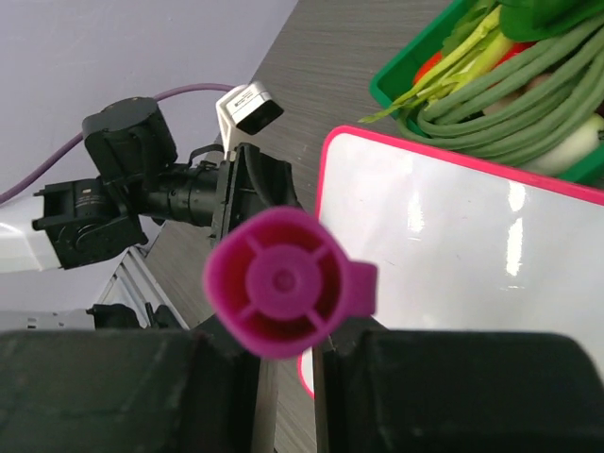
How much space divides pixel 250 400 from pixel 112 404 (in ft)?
0.11

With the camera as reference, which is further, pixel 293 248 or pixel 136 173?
pixel 136 173

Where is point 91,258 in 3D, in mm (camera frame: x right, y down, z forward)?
(-204, 31, 351)

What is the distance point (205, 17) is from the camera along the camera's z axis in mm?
683

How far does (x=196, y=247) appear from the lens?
642mm

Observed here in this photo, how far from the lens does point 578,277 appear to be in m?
0.18

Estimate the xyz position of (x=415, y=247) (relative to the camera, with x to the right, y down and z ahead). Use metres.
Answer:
(0.076, 0.015, 0.249)

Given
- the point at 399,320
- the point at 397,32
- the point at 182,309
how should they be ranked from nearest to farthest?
the point at 399,320, the point at 397,32, the point at 182,309

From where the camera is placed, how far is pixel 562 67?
0.28m

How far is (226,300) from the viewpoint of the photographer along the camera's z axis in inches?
2.48

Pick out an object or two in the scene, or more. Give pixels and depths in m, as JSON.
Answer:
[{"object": "whiteboard", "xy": [453, 254], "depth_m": 0.227}]

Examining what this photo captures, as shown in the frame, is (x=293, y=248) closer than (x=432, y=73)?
Yes

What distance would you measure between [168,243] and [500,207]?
24.49 inches

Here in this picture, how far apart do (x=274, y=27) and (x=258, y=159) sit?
571mm

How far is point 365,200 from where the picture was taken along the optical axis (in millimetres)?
277

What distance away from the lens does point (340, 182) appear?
29.5cm

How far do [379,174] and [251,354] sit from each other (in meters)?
0.22

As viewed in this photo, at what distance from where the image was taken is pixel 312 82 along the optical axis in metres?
0.60
